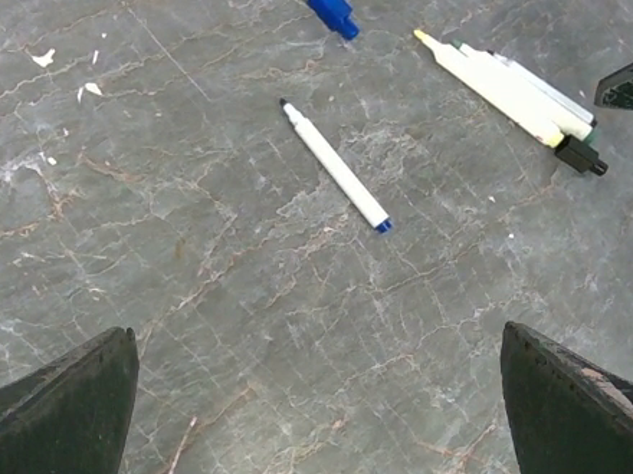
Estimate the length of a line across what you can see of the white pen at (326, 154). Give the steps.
Actual size ~ 8.7 cm
Edge pixels: (282, 99), (387, 230)
Size in the image = sqrt((387 - 282)**2 + (230 - 99)**2) = 168 px
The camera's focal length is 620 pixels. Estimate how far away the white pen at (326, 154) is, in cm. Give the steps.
Distance = focal length * actual size / size in the image = 620 * 8.7 / 168 = 32.1 cm
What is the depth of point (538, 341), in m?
0.129
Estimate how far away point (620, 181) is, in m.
0.406
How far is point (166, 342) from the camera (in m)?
0.269
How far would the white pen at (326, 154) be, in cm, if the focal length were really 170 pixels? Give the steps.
Distance = focal length * actual size / size in the image = 170 * 8.7 / 168 = 8.8 cm
